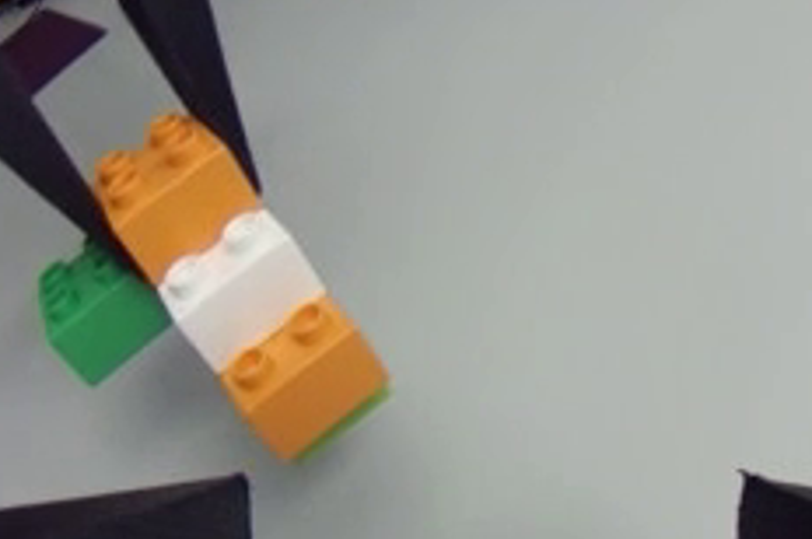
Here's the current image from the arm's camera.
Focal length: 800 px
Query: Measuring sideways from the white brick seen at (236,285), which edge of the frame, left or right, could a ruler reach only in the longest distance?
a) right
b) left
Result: a
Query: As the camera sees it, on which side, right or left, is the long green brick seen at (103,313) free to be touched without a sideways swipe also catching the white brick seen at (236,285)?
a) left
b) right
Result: a
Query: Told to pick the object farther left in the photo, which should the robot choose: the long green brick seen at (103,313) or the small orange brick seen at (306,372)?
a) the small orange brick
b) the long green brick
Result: b
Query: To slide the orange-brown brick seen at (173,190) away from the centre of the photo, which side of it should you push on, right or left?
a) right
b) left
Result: a
